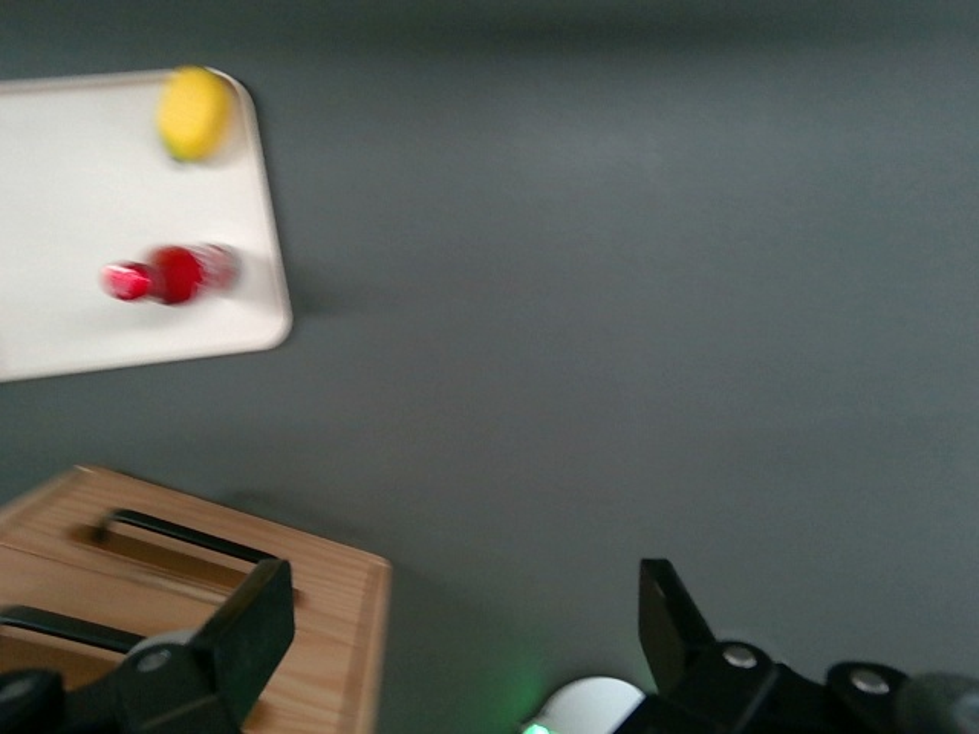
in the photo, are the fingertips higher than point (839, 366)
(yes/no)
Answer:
No.
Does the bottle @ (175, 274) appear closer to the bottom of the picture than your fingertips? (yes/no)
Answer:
No.
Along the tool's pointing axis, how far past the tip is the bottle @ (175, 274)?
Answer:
~31.4 centimetres.
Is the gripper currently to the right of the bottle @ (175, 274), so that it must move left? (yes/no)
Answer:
Yes.
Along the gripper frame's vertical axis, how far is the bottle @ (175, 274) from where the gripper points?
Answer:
8.7 centimetres up.
